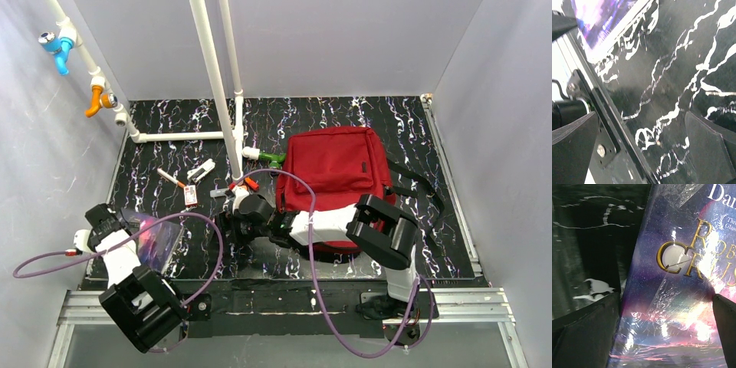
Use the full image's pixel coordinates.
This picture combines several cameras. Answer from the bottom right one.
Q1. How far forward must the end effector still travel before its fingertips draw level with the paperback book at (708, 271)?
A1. Still 0.5 in.

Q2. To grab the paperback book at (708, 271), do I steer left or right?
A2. Right, that's it.

